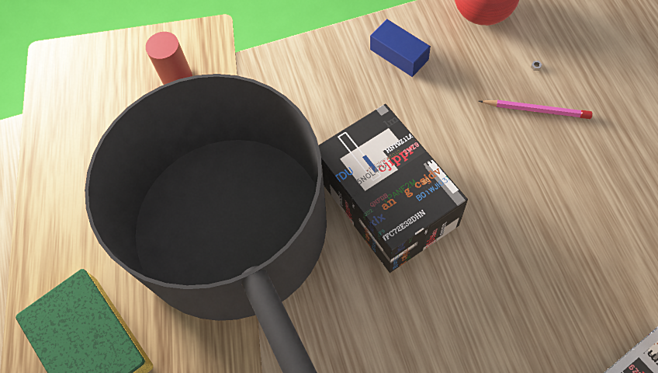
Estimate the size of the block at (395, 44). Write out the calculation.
Actual size ≈ 6.6 cm
Endpoints: (374, 31), (425, 63)
Size in the image = √((425 - 374)² + (63 - 31)²) = 60 px
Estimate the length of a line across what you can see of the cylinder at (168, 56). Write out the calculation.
Actual size ≈ 3.2 cm
Endpoints: (153, 63), (181, 51)
Size in the image = √((181 - 153)² + (63 - 51)²) = 30 px
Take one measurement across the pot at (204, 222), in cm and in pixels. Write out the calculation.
Actual size ≈ 22.0 cm
Endpoints: (198, 317), (214, 74)
Size in the image = √((214 - 198)² + (317 - 74)²) = 244 px
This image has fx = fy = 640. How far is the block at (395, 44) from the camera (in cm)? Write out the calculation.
Depth = focal length · actual size / size in the image = 640 · 6.6 / 60 = 70.4 cm
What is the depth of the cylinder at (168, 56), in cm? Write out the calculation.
Depth = focal length · actual size / size in the image = 640 · 3.2 / 30 = 68.3 cm
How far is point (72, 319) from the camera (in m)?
0.579
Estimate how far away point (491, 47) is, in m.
0.719
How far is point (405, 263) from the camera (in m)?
0.618
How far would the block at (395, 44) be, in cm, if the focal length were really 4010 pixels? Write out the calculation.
Depth = focal length · actual size / size in the image = 4010 · 6.6 / 60 = 441.1 cm
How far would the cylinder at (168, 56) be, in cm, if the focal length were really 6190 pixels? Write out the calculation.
Depth = focal length · actual size / size in the image = 6190 · 3.2 / 30 = 660.3 cm
